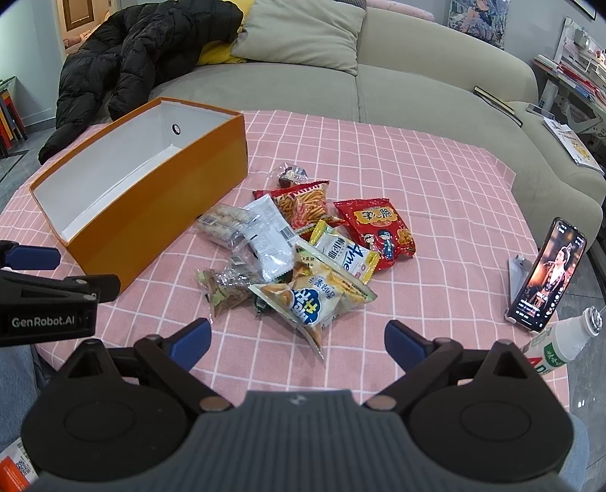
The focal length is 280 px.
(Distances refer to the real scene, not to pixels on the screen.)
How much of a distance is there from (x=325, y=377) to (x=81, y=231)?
0.285 metres

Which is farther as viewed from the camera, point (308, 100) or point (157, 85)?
point (157, 85)

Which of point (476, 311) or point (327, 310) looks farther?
point (476, 311)

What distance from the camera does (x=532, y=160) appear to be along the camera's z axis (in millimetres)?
617

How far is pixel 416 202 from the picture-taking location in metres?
0.432

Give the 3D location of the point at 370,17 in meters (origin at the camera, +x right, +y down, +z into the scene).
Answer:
(0.294, -0.989, 0.836)

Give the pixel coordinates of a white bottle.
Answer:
(560,340)

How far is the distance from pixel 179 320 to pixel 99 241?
0.125m

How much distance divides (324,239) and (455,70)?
1.170 metres

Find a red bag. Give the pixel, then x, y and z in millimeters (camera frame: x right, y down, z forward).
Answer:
(378, 231), at (103, -32, 358)

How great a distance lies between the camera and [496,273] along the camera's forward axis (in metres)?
0.353

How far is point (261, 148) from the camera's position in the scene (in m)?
0.499

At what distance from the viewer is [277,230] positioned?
0.341 meters

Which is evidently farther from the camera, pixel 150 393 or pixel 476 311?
pixel 476 311

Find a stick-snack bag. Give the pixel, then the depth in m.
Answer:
(303,202), 0.356 m

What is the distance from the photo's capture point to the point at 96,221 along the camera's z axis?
23.3 cm

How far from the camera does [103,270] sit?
266mm

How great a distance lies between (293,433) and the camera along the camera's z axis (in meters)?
0.047

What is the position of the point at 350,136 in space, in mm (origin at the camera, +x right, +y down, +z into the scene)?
(106, -248, 548)

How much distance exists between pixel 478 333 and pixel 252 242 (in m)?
0.303

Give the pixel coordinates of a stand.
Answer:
[517,281]
